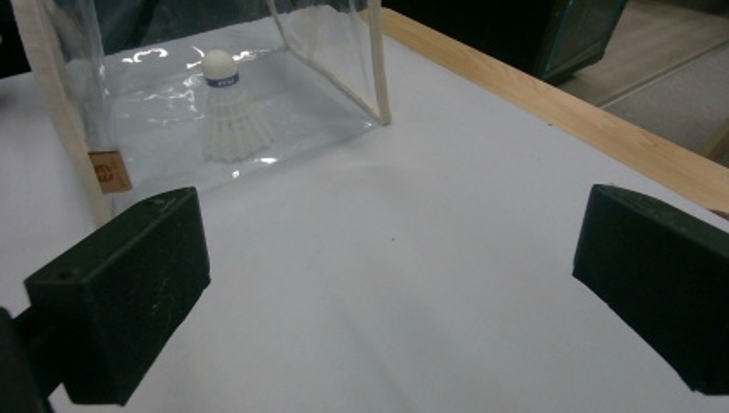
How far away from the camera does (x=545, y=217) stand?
26.7cm

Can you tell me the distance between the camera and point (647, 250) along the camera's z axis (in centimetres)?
7.2

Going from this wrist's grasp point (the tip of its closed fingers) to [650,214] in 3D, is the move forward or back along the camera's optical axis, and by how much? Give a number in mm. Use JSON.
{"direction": "back", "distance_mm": 41}

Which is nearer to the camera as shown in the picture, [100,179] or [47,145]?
[100,179]

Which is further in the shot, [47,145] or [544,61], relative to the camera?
[544,61]

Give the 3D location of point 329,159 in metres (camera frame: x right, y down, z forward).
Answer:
(-0.029, -0.039, 0.315)

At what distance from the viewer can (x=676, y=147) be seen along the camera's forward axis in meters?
0.351

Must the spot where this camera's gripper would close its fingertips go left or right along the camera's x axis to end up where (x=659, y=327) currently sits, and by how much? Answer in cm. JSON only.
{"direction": "right", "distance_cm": 4.8}

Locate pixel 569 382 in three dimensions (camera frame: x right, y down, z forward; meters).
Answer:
(0.105, 0.090, 0.189)

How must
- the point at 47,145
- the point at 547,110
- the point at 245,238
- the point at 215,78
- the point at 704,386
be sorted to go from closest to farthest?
the point at 704,386 < the point at 245,238 < the point at 215,78 < the point at 47,145 < the point at 547,110

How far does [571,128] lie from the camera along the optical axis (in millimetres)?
373

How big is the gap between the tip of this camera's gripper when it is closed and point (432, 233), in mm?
152

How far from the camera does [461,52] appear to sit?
19.50 inches

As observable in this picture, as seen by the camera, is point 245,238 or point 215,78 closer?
point 245,238

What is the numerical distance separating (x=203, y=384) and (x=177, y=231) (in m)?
0.151

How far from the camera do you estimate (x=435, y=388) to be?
189 millimetres

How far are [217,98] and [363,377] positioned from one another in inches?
9.12

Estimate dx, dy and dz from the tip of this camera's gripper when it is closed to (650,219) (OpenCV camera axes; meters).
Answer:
(0.046, -0.004, -0.042)

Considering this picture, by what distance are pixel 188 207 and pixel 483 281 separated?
7.65 inches

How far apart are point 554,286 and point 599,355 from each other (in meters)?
0.043

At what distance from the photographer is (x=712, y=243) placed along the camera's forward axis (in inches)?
2.48

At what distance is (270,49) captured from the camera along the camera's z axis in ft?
1.498

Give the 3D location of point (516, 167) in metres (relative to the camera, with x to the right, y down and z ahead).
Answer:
(0.124, -0.031, 0.304)

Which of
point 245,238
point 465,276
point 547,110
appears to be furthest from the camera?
point 547,110

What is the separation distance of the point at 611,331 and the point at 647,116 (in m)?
1.740

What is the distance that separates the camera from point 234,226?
26.5 centimetres

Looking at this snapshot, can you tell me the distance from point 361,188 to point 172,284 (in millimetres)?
221
